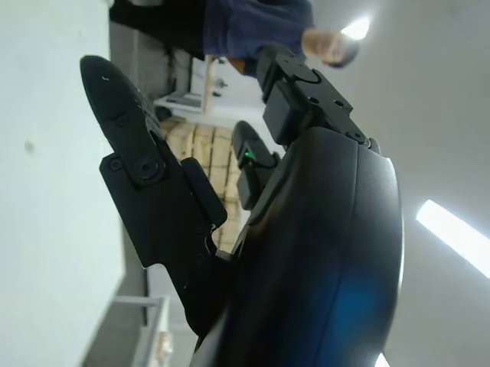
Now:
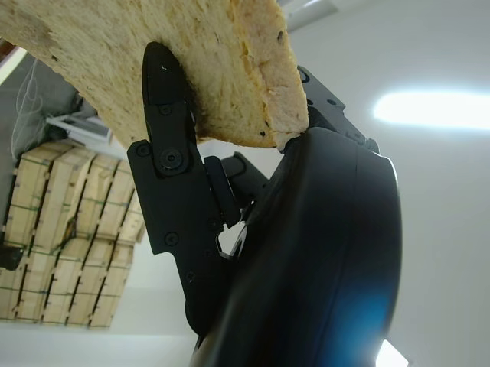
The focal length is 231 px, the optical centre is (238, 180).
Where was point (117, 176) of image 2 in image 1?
[215, 142]
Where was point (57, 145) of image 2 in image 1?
[166, 123]
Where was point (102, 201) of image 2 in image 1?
[208, 165]
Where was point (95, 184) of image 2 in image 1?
[199, 151]
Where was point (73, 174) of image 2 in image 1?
[182, 144]
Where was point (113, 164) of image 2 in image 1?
[210, 132]
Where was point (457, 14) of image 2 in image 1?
out of view
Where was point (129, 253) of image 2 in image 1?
[235, 208]
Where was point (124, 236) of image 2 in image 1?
[230, 194]
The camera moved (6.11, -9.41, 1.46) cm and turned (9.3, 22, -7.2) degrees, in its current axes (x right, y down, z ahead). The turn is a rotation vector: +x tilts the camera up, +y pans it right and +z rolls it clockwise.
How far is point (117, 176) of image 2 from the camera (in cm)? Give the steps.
Match in image 1: (215, 142)
Lens distortion: small
With the camera's turn undone = (215, 142) rotated by (-9.3, -22, 7.2) degrees = (121, 169)
Disparity in y = 169 - 176 = -7 px, too small to triangulate
Depth ≈ 293.9 cm
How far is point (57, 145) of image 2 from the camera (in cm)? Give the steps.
Match in image 1: (166, 123)
Lens distortion: small
With the camera's turn undone = (166, 123) rotated by (-9.3, -22, 7.2) degrees = (62, 138)
Disparity in y = 138 - 145 = -7 px, too small to triangulate
Depth ≈ 274.6 cm
